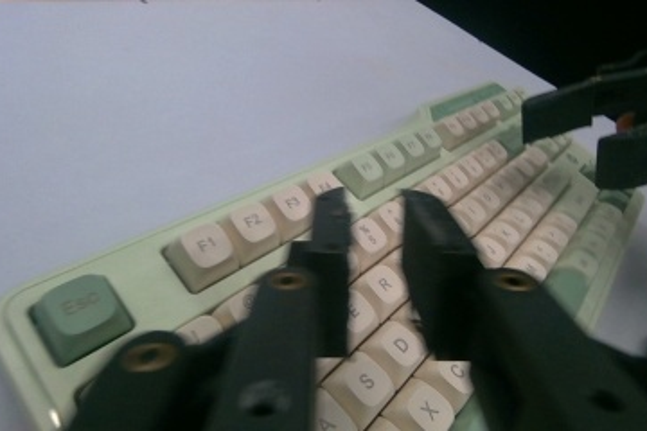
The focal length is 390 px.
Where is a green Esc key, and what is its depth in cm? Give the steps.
Location: (79, 315)
Opposite edges: (62, 284), (97, 346)
Size in the image = √((97 − 62)² + (346 − 284)²) = 71 px
True size ≈ 1.9 cm
Depth = focal length × true size ÷ size in the image = 390 × 1.9 ÷ 71 = 10.4 cm
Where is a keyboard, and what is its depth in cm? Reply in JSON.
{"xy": [549, 227], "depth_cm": 21.0}
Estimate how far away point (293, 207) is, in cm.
14.9
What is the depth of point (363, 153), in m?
0.19
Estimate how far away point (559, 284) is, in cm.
18.3
